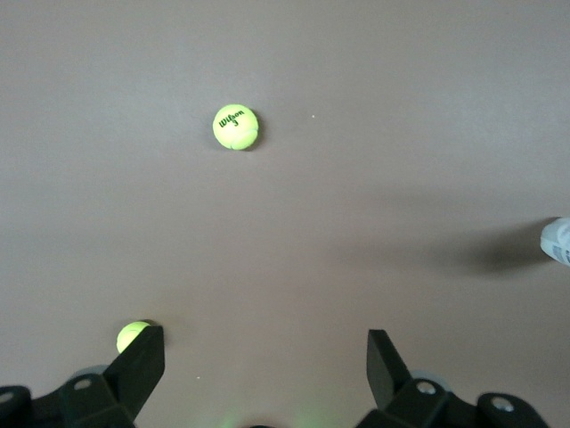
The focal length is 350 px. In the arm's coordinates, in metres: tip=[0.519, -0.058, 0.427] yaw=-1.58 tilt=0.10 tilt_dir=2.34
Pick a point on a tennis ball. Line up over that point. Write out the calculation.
Tennis ball: pixel (236, 127)
Where the gripper would land: (299, 214)
Gap right in the image ≈ -0.088 m
Gap up in the image ≈ 0.141 m
Image right, in the arm's axes = (cos(yaw), sin(yaw)) = (cos(-1.58), sin(-1.58)) = (-0.009, -1.000)
Image up, in the arm's axes = (-sin(yaw), cos(yaw)) = (1.000, -0.009)
Move = gap right × image right + gap up × image up = -0.088 × (-0.009, -1.000) + 0.141 × (1.000, -0.009) = (0.142, 0.087) m
Goal = tip + move = (0.519, -0.058) + (0.142, 0.087) = (0.661, 0.029) m
Distance to move = √(0.142² + 0.087²) = 0.167 m
Lined up before the move (within 0.02 m)? 0.167 ≥ 0.02, so no
